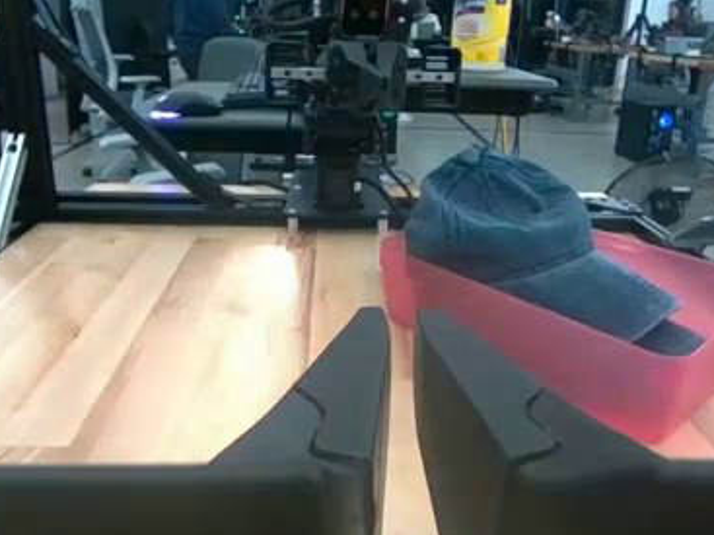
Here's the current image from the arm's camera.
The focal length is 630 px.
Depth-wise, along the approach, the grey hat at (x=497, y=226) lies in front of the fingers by 0.351 meters.
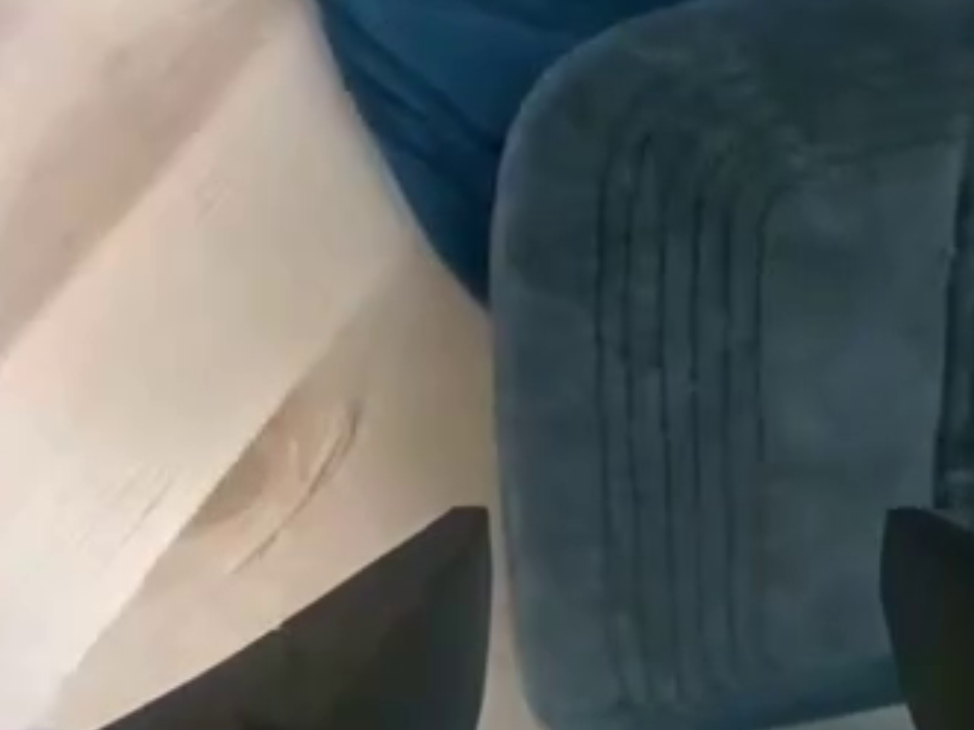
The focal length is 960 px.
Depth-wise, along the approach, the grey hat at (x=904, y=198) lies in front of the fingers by 0.043 meters.
